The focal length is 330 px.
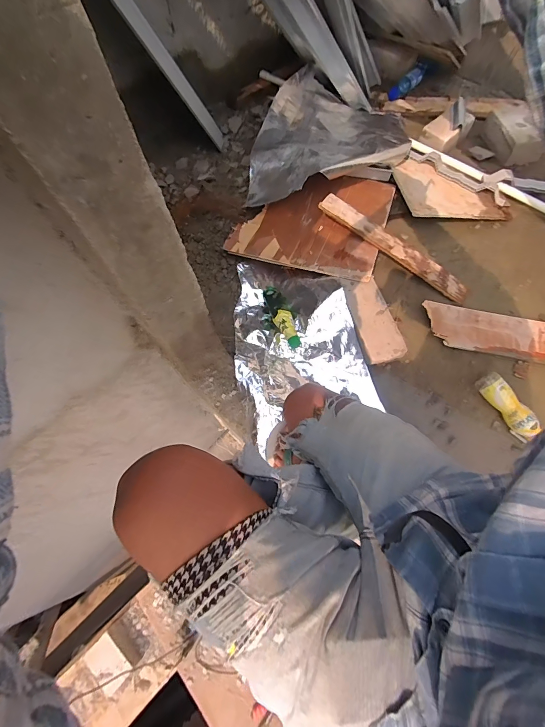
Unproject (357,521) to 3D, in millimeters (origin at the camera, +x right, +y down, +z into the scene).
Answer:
(120, 211, 476)

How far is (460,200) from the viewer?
1002 mm

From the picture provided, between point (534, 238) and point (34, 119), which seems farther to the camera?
point (534, 238)

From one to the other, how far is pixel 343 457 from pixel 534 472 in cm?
33.7

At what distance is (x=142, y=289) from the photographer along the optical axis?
1.609ft

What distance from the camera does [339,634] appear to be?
0.32 m

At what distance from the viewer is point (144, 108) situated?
1.03 meters

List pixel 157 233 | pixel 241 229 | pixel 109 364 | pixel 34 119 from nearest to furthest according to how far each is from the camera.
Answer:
pixel 34 119, pixel 157 233, pixel 109 364, pixel 241 229

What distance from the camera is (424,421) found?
81.5 centimetres

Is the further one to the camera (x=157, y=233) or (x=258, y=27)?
(x=258, y=27)

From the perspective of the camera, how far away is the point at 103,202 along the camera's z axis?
350 mm

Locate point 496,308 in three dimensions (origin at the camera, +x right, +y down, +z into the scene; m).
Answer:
(0.669, -0.171, 0.933)

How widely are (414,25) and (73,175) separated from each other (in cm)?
153.6

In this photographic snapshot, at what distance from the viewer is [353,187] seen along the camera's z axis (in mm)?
1045

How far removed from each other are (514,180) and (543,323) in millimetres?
538

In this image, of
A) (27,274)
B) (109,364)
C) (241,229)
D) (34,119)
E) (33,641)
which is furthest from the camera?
(33,641)

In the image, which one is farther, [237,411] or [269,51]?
[269,51]

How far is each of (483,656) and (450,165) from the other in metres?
1.34

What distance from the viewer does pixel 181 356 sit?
72.6cm

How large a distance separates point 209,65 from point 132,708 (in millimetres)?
2788

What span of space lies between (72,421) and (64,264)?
50.0 centimetres

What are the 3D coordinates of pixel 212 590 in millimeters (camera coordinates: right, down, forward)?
(-49, 190, 310)

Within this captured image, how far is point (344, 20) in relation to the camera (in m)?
0.87
